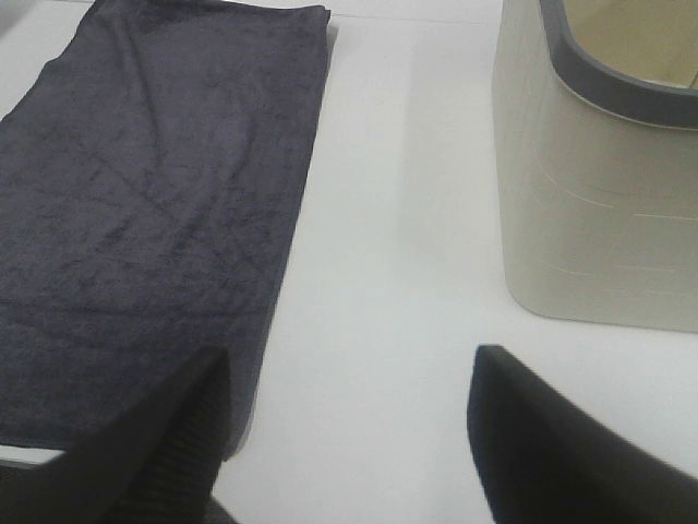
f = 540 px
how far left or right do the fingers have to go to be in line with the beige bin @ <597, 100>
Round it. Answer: 12 centimetres right
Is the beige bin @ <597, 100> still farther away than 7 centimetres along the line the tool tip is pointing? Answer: Yep
